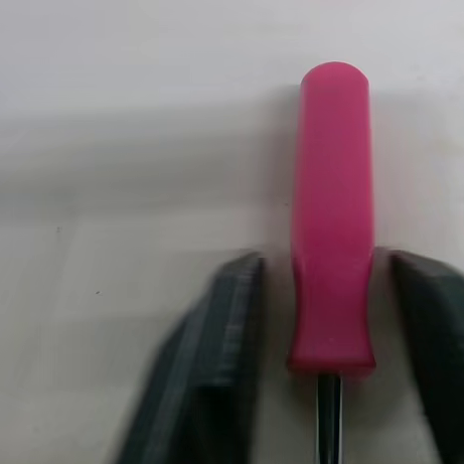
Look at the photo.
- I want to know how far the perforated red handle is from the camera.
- approx. 10.4 cm
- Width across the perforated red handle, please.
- approx. 2.0 cm
